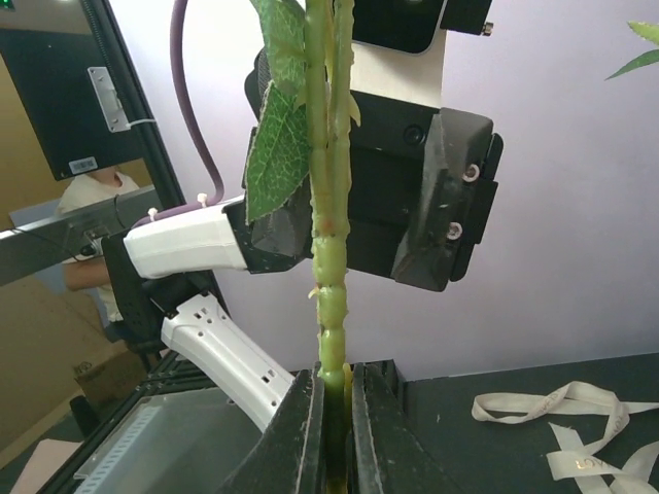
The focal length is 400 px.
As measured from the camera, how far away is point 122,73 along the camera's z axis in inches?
25.77

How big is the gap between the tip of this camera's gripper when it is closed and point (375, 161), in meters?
0.10

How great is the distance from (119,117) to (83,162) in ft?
0.34

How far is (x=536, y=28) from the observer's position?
1.721ft

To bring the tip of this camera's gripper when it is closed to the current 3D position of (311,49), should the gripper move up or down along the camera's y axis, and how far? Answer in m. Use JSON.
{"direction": "up", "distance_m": 0.071}

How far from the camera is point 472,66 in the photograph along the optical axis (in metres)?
0.55

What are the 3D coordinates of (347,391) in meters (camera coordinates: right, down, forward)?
(0.005, 0.030, 0.085)

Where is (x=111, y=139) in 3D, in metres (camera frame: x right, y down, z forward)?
(-0.398, -0.203, 0.744)

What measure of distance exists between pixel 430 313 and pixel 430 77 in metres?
0.58

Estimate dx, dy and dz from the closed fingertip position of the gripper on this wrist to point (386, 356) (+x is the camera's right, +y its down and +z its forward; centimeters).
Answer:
(11.0, 16.5, 64.2)

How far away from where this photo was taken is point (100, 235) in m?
0.79

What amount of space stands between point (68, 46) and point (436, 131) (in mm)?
794

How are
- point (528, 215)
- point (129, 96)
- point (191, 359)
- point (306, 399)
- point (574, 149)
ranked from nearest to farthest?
point (306, 399) → point (191, 359) → point (574, 149) → point (528, 215) → point (129, 96)

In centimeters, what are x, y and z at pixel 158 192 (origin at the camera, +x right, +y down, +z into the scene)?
(-29.7, -9.8, 71.2)

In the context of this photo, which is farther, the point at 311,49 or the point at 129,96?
the point at 129,96

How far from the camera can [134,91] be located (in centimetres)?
66.3

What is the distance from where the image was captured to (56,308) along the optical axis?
2707 millimetres

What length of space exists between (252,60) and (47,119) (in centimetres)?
35.9

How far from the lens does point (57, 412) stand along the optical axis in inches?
104.61

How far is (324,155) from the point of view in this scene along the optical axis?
80mm

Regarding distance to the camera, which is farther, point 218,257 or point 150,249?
point 150,249

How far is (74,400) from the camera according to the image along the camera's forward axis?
218.4cm

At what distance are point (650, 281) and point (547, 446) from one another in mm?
318

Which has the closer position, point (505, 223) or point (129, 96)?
point (505, 223)

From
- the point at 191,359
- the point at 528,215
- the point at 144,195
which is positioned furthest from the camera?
the point at 144,195

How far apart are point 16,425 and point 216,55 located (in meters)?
2.89

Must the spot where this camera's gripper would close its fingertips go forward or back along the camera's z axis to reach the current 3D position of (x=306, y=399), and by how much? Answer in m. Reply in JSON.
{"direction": "back", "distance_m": 0.022}
